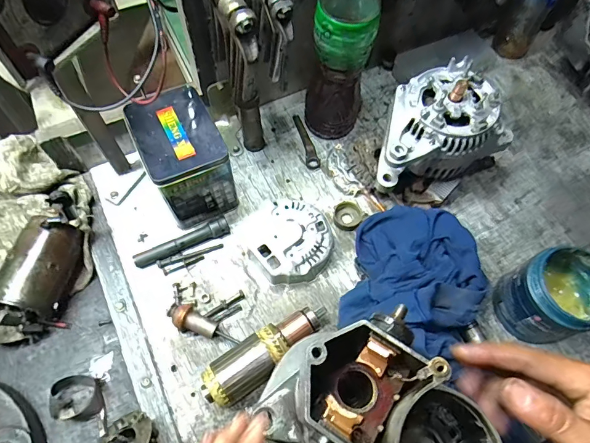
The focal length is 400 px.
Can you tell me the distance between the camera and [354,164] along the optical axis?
1.822 feet

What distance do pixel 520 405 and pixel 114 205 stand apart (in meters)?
0.52

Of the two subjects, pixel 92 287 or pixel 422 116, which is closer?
pixel 422 116

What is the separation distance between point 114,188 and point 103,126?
0.10 m

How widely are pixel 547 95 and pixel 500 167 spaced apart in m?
0.19

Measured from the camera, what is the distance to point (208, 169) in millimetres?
467

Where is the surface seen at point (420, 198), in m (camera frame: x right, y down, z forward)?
(0.174, -0.031, 0.551)

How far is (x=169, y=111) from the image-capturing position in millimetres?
486

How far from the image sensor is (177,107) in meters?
0.49

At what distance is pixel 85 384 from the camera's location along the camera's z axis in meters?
0.48

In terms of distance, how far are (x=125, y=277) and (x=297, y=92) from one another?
39.2 centimetres

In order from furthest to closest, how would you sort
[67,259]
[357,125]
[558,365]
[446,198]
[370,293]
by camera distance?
[357,125], [446,198], [67,259], [370,293], [558,365]

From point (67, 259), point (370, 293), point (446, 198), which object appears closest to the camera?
point (370, 293)

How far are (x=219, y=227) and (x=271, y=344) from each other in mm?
174

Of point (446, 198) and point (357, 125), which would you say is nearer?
point (446, 198)

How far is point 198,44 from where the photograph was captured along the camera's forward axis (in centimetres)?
49.7

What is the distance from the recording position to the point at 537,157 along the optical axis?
2.041 feet

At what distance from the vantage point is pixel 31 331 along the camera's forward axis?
490 millimetres

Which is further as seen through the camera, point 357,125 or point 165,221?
point 357,125

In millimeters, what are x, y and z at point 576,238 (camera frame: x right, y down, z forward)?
(402, 24, 566)

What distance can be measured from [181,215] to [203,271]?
3.12 inches

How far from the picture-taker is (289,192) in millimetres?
578

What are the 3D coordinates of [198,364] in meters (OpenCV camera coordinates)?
(-0.115, 0.170, 0.471)
